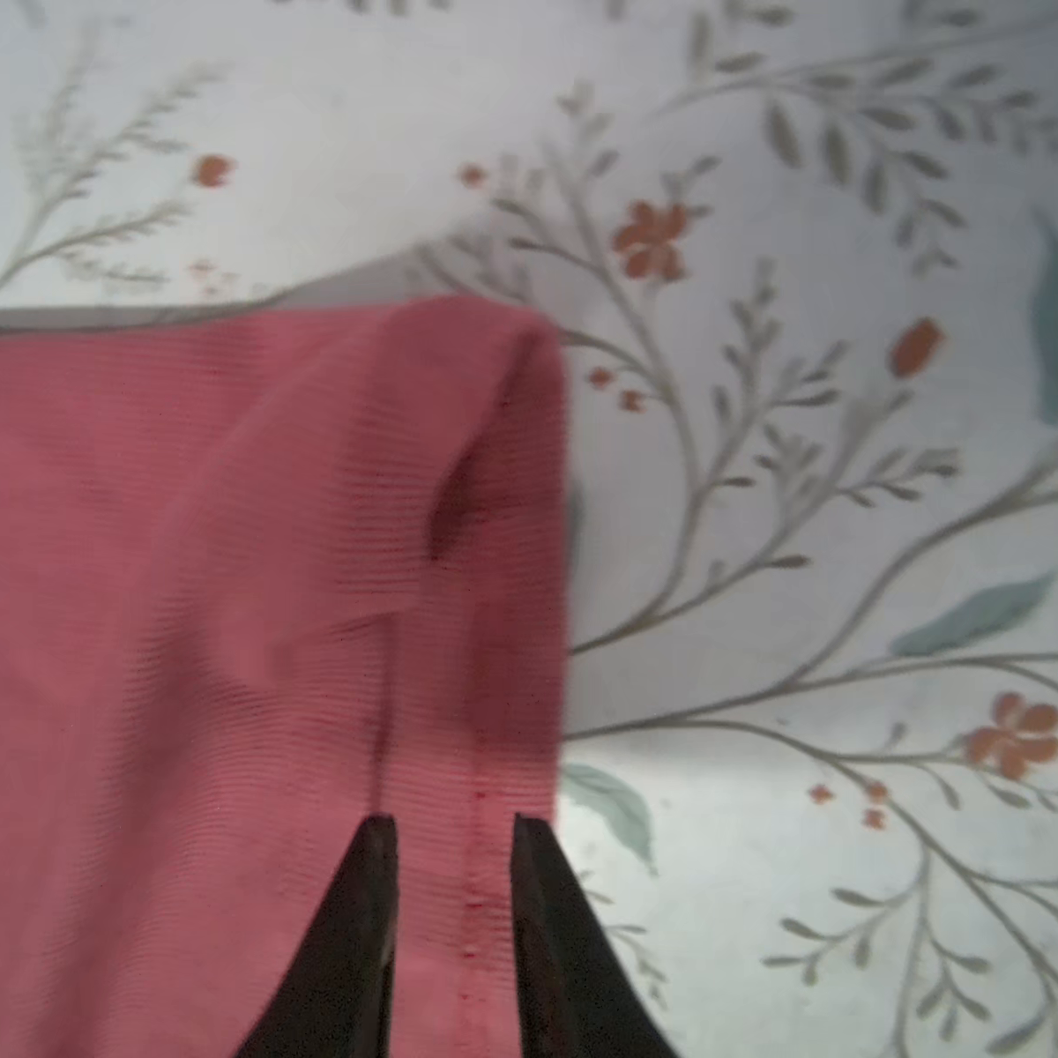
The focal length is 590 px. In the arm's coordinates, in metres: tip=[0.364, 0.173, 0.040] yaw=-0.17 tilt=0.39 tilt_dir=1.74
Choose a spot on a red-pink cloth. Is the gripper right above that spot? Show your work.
Red-pink cloth: at (64, 611)
Spot straight below the gripper: (464, 777)
Gap right in the picture ≈ -0.080 m
Gap up in the picture ≈ 0.030 m
Picture right, in the arm's axes = (cos(yaw), sin(yaw)) = (cos(-0.17), sin(-0.17)) = (0.986, -0.169)
Picture up, in the arm's axes = (-sin(yaw), cos(yaw)) = (0.169, 0.986)
Move = gap right · picture right + gap up · picture up = -0.080 · (0.986, -0.169) + 0.030 · (0.169, 0.986) = (-0.074, 0.043) m
New position = tip + move = (0.364, 0.173) + (-0.074, 0.043) = (0.290, 0.216) m
Length of the move = √((-0.074)² + 0.043²) = 0.086 m
Lined up (within 0.02 m)? 0.086 ≥ 0.02, so no
